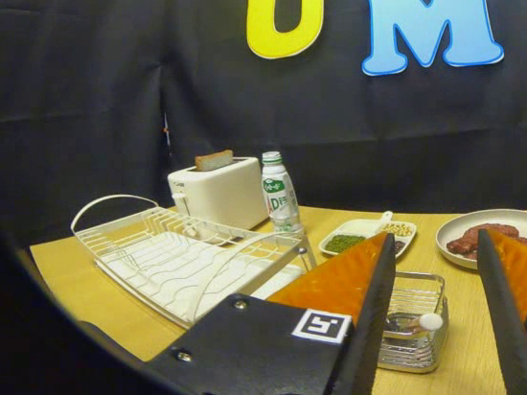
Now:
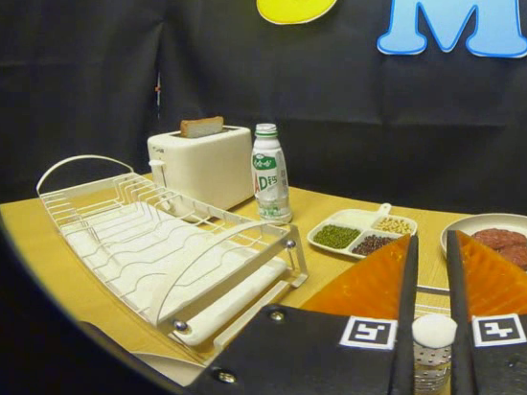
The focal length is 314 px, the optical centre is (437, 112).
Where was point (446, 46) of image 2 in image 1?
[425, 61]
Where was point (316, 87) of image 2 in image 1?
[313, 112]
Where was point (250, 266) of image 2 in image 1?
[266, 273]
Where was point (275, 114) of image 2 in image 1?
[278, 142]
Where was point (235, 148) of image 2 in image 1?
[246, 176]
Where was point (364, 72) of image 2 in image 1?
[354, 94]
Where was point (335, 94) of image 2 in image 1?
[331, 116]
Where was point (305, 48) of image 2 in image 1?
[297, 78]
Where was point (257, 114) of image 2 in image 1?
[262, 144]
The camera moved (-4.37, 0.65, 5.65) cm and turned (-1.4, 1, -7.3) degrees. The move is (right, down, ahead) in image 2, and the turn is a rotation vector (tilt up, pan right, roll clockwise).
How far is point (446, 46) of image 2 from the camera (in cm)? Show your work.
In image 1: (425, 61)
Lens distortion: too large to triangulate
Estimated depth ≈ 70.2 cm
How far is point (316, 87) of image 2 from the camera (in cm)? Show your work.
In image 1: (313, 112)
Lens distortion: too large to triangulate
Estimated depth ≈ 72.8 cm
